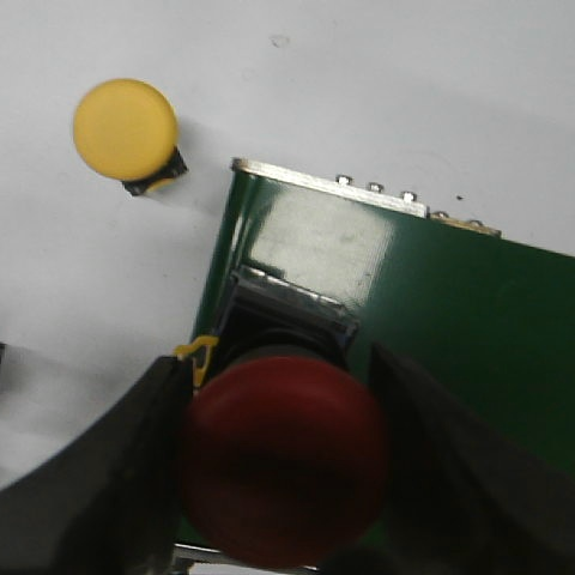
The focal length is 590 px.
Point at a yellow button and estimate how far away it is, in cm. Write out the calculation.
Position in the image: (125, 122)
Edges: (73, 129), (176, 129)
Apparent size = 176 - 73 = 103 px
Physical size ≈ 3.7 cm
Distance from the camera = focal length * physical size / apparent size = 590 * 3.7 / 103 = 21.2 cm
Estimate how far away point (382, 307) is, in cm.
23.7
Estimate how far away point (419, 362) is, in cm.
24.0
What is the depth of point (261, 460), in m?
0.10
